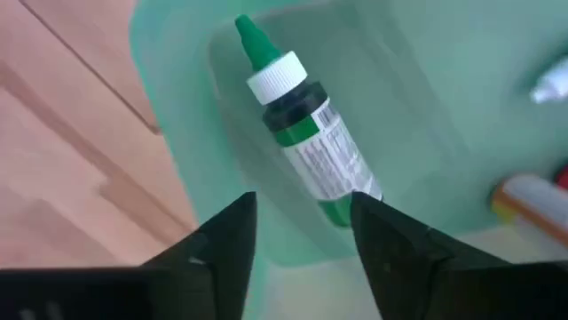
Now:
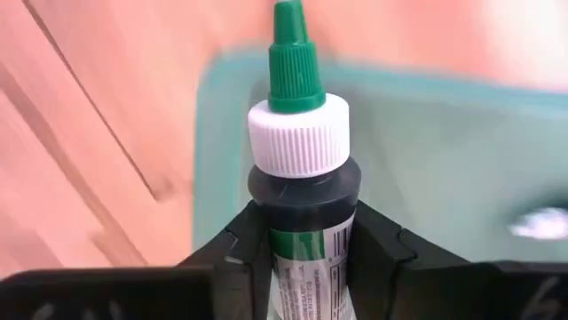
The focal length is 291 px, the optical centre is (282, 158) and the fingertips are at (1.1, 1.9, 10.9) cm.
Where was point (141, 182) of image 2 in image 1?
[138, 120]
